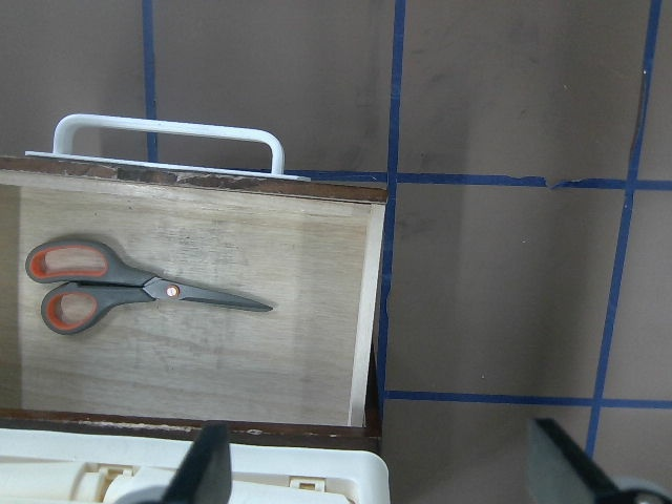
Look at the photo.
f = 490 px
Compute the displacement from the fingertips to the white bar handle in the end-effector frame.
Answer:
Left: 204 mm; up: 133 mm; forward: 199 mm
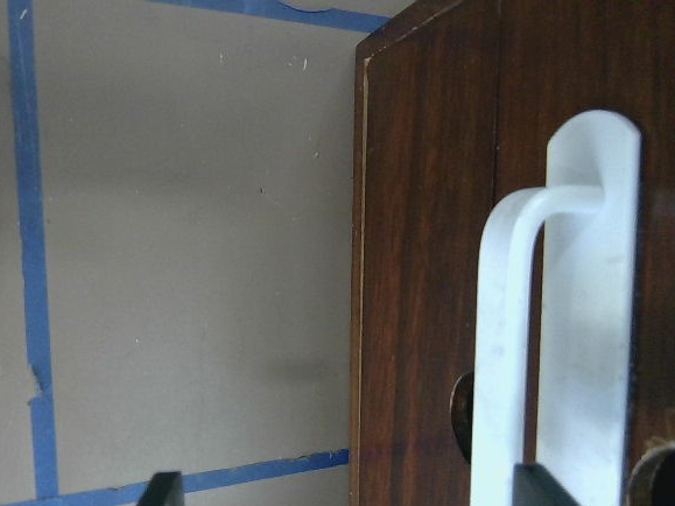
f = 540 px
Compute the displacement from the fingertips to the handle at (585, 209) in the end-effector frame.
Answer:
Right: 63 mm; up: 79 mm; back: 10 mm
